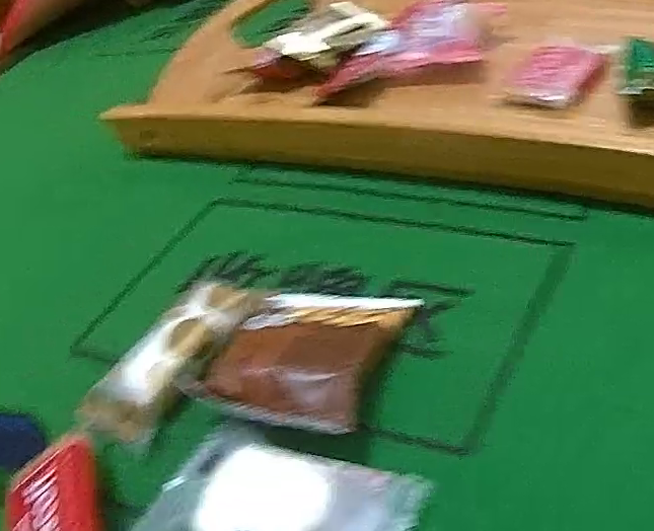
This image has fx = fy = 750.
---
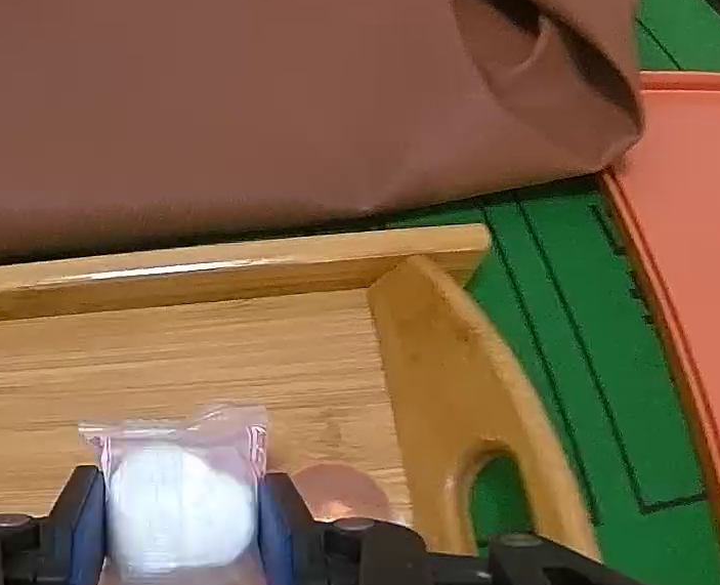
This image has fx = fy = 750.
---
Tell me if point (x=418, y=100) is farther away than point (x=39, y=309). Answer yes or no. yes
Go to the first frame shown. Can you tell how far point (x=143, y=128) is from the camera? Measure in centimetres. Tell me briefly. Looks like 37.2 cm.
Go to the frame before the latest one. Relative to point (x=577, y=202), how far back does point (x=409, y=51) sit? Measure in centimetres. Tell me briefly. Something like 8.5 cm.
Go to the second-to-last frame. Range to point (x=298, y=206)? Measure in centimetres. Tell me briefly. Around 31.3 cm.
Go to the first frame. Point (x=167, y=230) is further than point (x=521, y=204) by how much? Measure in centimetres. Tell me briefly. Depth difference is 4.6 cm.
